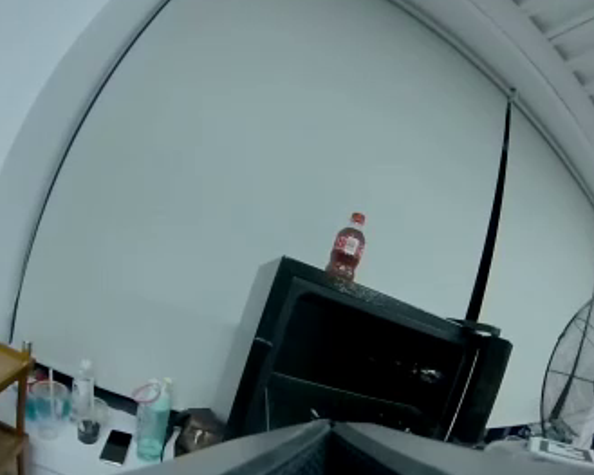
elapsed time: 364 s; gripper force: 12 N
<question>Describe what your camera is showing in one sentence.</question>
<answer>A bottle with a red cap stands on top of an open black box-like cabinet in front of a pale wall, with bottles, cups and a phone on a white surface to the left and a fan to the right.</answer>
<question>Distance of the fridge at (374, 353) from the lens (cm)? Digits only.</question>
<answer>44.2</answer>
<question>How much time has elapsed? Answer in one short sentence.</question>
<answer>The elapsed time is 364 s.</answer>
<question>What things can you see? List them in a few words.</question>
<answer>Bottles, cups, phone, black cabinet, fan</answer>
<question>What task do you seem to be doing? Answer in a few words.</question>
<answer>Possibly putting a bottle in the cabinet</answer>
